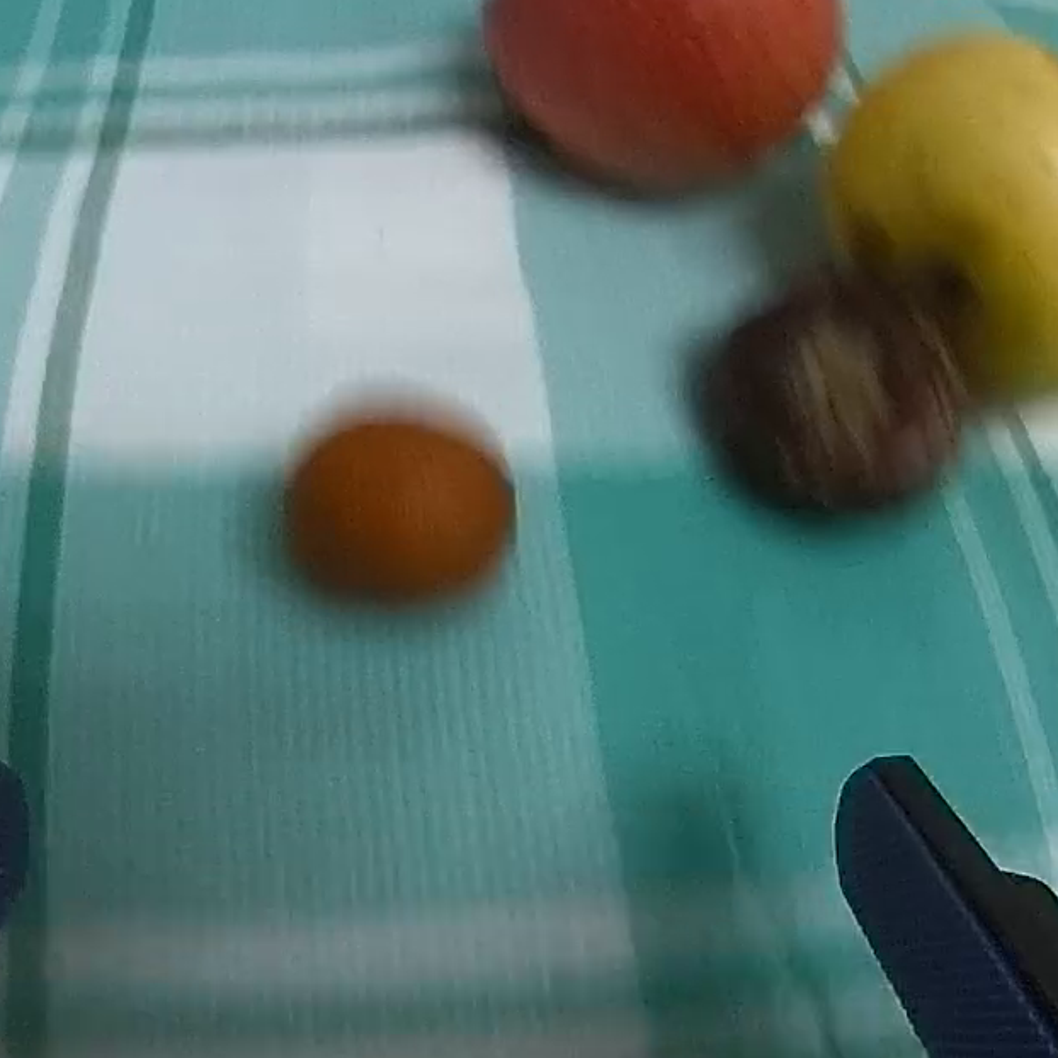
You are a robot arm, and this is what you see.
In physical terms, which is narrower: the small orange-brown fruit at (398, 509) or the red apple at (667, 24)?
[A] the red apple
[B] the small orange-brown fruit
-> [B]
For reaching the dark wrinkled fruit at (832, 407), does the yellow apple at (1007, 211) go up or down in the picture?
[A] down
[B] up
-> [A]
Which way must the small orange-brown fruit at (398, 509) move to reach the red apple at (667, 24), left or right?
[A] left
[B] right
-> [B]
